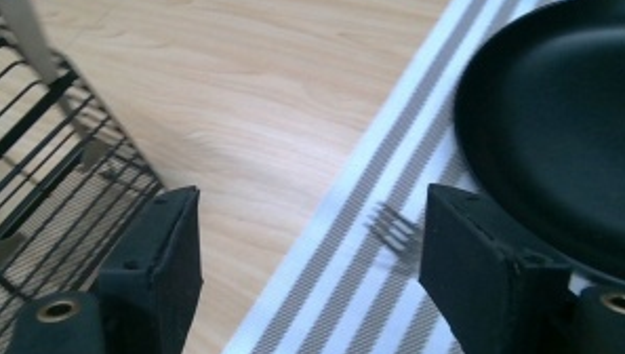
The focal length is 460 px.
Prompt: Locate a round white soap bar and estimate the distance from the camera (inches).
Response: I'd need a view that shows the round white soap bar, and this one doesn't.

Prompt: At which pixel can you see the fork, and how far away, in inches?
Response: (394, 226), 11 inches

Prompt: Hey, which is nearer the camera, pixel (278, 325) or pixel (264, 152)?
Response: pixel (278, 325)

